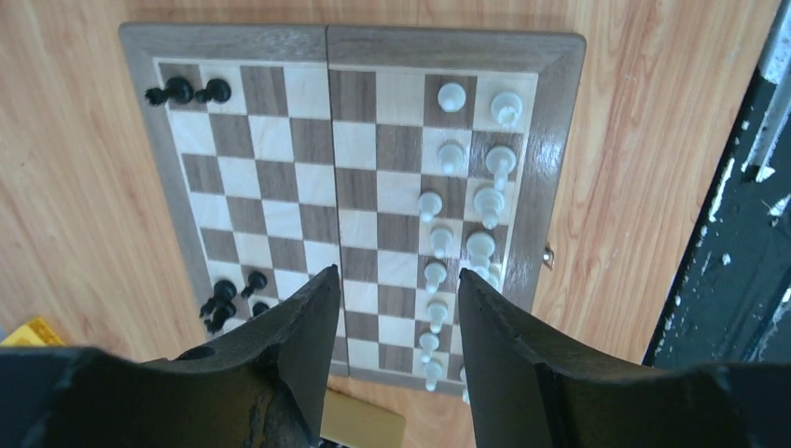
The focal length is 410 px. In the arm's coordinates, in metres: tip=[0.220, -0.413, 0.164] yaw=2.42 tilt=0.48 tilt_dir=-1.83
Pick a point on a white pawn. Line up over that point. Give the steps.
White pawn: pixel (435, 271)
Going straight down, the gripper lands at: (443, 172)
Offset right in the picture ≈ -0.002 m
Offset up in the picture ≈ -0.075 m
Picture right, in the arm's axes = (cos(yaw), sin(yaw)) = (cos(2.42), sin(2.42)) = (-0.751, 0.661)
Picture up, in the arm's axes = (-sin(yaw), cos(yaw)) = (-0.661, -0.751)
Move = offset right * picture right + offset up * picture up = -0.002 * (-0.751, 0.661) + (-0.075) * (-0.661, -0.751) = (0.051, 0.055) m
Target = tip + move = (0.220, -0.413) + (0.051, 0.055) = (0.271, -0.358) m
Distance to move = sqrt(0.051^2 + 0.055^2) = 0.075 m
Already lined up (within 0.02 m)? 0.075 >= 0.02, so no
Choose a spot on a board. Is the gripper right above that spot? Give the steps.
Board: pixel (298, 167)
Going straight down, the gripper lands at: (443, 172)
Offset right in the picture ≈ -0.100 m
Offset up in the picture ≈ -0.006 m
Picture right, in the arm's axes = (cos(yaw), sin(yaw)) = (cos(2.42), sin(2.42)) = (-0.751, 0.661)
Picture up, in the arm's axes = (-sin(yaw), cos(yaw)) = (-0.661, -0.751)
Move = offset right * picture right + offset up * picture up = -0.100 * (-0.751, 0.661) + (-0.006) * (-0.661, -0.751) = (0.079, -0.062) m
Target = tip + move = (0.220, -0.413) + (0.079, -0.062) = (0.299, -0.475) m
Distance to move = sqrt(0.079^2 + (-0.062)^2) = 0.100 m
Lined up (within 0.02 m)? 0.100 >= 0.02, so no
